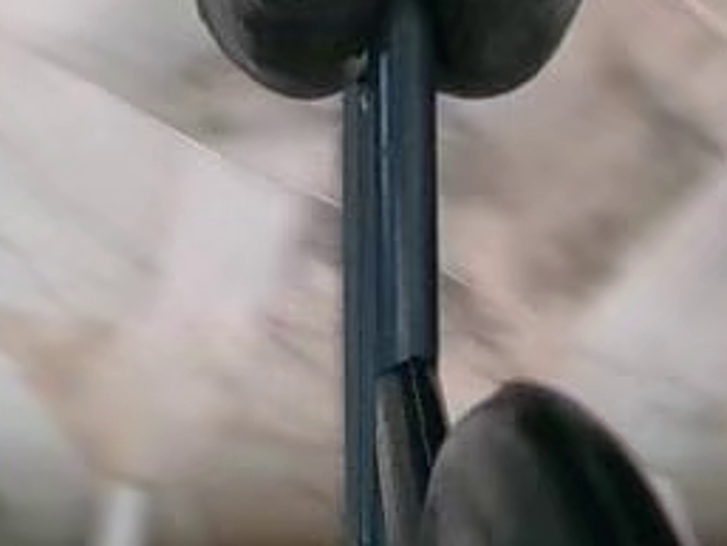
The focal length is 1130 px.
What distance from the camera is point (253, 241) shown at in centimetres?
102.2

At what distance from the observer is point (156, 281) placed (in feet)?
3.44

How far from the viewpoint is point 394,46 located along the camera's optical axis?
0.281 feet

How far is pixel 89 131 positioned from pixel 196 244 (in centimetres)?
15.1

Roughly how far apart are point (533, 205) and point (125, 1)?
0.39m

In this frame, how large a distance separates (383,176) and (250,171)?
883 millimetres

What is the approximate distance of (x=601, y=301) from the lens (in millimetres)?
1085

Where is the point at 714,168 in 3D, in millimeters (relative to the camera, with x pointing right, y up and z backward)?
(299, 91, -971)

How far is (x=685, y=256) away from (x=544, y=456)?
3.359 feet

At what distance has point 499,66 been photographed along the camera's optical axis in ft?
0.30

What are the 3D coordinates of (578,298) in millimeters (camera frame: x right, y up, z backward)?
(202, -21, -1084)

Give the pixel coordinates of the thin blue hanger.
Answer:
(394,321)

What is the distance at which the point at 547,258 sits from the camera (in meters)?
1.04

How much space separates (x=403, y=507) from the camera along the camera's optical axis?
3.21 inches

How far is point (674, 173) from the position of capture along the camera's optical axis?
0.97 m
